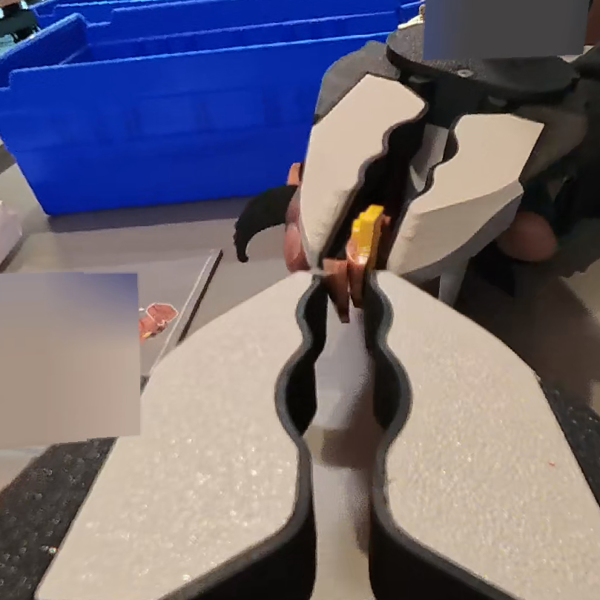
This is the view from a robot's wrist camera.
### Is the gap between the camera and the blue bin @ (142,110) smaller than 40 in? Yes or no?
yes

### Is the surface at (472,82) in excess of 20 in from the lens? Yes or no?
no

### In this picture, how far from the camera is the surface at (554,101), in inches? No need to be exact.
roughly 8 in

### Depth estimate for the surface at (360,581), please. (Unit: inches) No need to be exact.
roughly 7 in

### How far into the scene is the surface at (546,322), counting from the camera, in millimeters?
roughly 278 mm

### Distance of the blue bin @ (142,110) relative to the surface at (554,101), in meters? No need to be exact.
roughly 0.27 m

